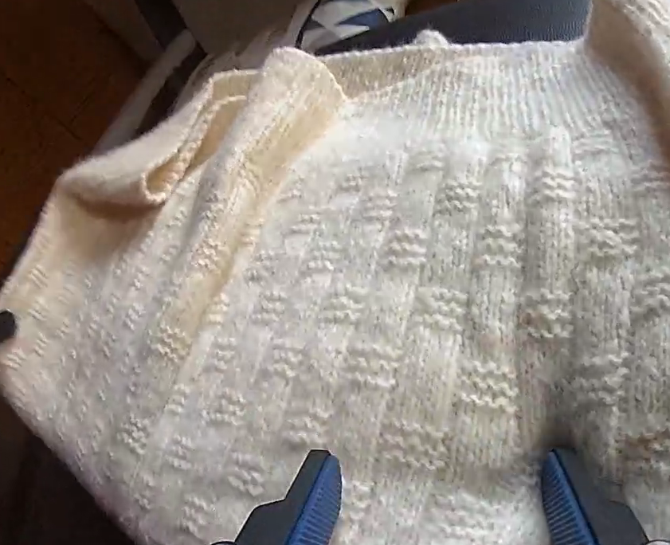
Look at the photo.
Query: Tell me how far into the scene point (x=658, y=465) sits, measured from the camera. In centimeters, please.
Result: 7.3
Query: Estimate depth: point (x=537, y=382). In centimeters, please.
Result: 10.0
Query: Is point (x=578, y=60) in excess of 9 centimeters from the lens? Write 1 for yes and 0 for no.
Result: 1
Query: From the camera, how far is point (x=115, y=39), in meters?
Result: 1.385
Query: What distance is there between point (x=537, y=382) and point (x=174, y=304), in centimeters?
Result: 11.5
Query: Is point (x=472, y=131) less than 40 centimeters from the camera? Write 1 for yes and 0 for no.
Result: 1
